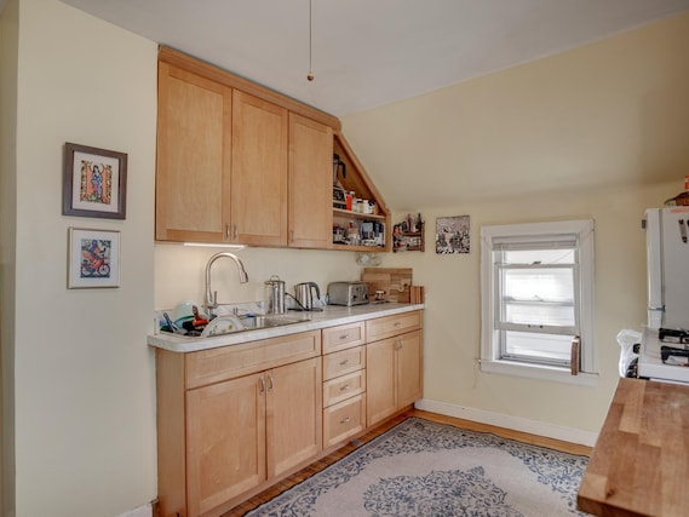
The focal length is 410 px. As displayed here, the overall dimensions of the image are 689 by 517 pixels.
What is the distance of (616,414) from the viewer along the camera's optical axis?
45.4 inches

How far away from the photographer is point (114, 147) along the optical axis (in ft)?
6.52

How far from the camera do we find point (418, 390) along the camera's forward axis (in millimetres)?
3656

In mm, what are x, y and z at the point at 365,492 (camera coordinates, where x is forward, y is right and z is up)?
(2337, 116, -1326)

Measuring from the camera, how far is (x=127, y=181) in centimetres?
204

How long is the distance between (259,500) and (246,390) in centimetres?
65

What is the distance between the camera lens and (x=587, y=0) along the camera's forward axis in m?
1.84

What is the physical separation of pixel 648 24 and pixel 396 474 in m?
2.80

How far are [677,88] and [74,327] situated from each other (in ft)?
10.8

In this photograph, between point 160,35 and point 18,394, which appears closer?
point 18,394

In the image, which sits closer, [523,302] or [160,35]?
[160,35]

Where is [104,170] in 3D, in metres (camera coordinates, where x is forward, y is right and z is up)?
(1.95, -1.15, 0.42)

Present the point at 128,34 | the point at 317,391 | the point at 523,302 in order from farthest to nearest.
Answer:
the point at 523,302 > the point at 317,391 > the point at 128,34

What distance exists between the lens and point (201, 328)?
2282mm

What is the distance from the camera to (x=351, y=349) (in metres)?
2.89

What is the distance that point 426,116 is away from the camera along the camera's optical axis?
2.98 metres

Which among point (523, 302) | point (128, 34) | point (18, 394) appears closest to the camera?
point (18, 394)

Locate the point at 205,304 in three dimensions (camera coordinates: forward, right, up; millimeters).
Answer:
(2631, -898, -296)

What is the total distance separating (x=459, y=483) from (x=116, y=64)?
2929 millimetres

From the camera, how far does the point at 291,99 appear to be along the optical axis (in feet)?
9.47

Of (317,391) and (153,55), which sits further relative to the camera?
(317,391)

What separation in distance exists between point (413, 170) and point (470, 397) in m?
1.96

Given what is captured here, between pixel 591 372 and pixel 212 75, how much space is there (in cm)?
320
